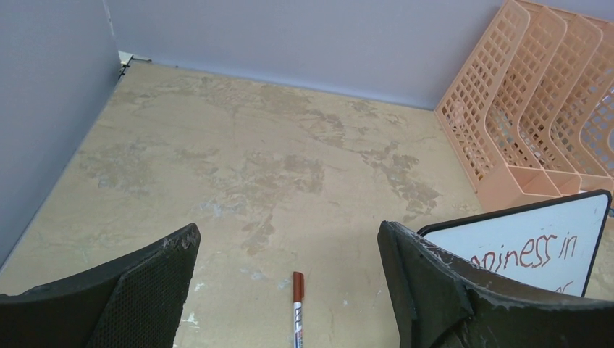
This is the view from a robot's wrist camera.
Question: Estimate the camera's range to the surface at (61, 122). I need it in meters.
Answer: 0.477

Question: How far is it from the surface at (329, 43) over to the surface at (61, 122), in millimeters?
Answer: 500

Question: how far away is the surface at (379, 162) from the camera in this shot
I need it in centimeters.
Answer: 60.8

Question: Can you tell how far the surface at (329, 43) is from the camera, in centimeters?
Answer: 65.4

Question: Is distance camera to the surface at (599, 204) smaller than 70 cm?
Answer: Yes

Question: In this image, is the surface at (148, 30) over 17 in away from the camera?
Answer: Yes

